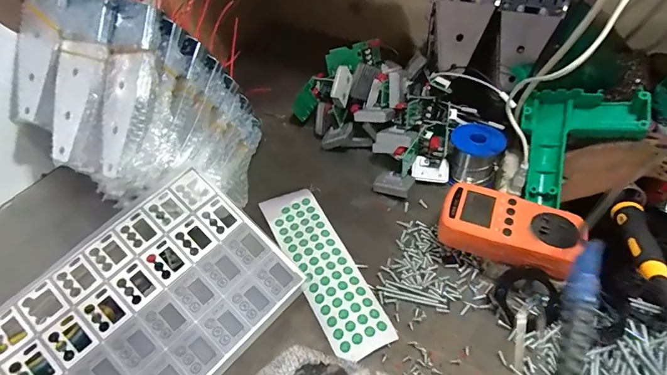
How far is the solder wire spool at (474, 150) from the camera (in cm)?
49.5
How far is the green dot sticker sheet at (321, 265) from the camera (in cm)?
41.3
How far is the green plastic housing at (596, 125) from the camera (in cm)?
42.9
